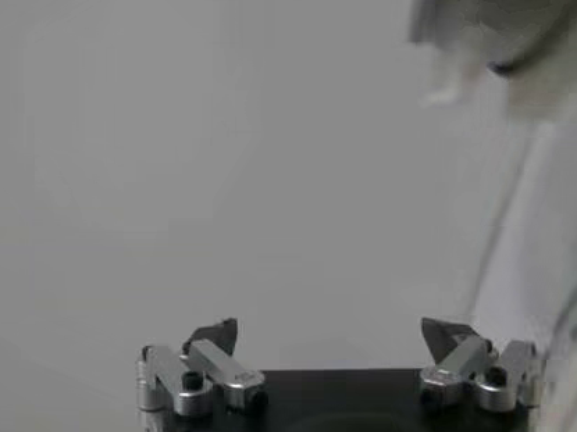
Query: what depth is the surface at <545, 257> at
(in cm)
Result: Its depth is about 48 cm.
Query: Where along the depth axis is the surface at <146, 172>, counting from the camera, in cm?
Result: Depth: 67 cm.
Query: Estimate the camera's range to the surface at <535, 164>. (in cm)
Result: It's roughly 57 cm from the lens.
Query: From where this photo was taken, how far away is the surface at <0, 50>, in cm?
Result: I'd say 66 cm.
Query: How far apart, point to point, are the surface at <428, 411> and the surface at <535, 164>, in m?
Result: Straight line: 0.52 m.
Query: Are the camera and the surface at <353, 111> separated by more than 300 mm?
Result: yes
